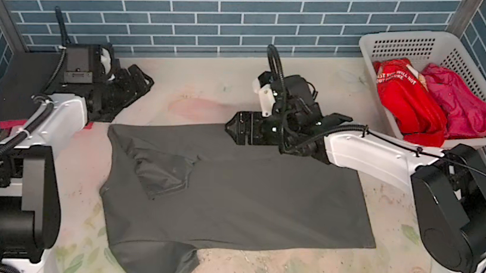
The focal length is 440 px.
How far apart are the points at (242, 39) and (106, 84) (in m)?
0.496
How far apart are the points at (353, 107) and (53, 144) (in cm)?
79.7
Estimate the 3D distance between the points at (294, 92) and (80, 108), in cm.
35.1
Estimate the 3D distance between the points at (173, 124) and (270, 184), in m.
0.295
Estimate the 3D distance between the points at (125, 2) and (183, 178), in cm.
48.4
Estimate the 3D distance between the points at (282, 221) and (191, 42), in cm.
56.6
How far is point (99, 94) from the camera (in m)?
0.777
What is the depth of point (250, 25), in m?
1.190
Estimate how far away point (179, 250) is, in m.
0.870
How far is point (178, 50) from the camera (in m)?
1.270
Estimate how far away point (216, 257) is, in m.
0.882
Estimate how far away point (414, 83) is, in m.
0.989
